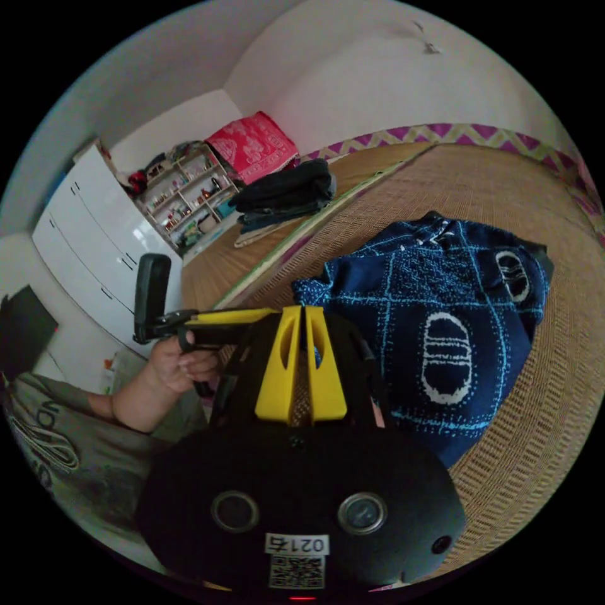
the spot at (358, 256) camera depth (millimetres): 305
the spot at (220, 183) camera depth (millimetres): 2355
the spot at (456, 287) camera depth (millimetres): 200
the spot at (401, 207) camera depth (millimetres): 461
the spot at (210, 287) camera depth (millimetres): 695
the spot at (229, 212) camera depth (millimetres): 2592
